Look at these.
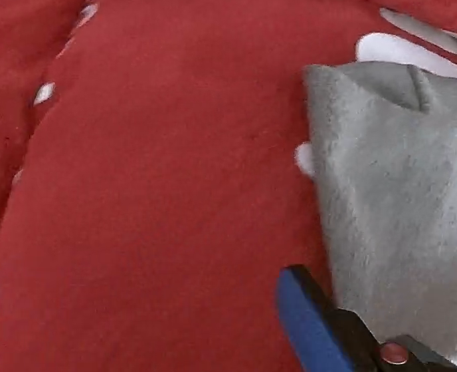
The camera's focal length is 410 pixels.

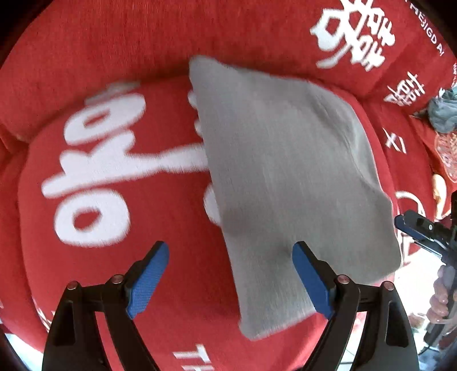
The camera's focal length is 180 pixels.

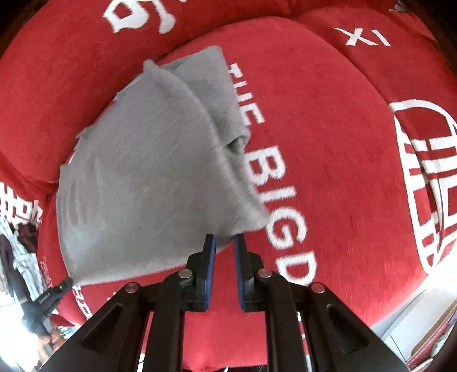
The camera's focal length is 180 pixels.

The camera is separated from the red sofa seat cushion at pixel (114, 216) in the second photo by 16 centimetres.
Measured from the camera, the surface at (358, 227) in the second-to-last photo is 14 centimetres away.
